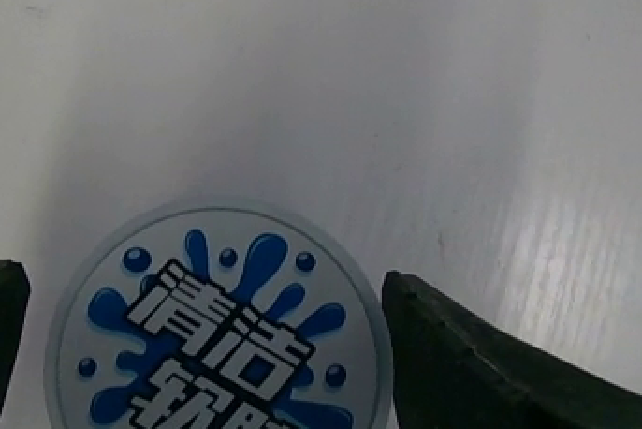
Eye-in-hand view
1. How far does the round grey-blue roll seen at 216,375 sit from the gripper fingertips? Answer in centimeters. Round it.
2 centimeters
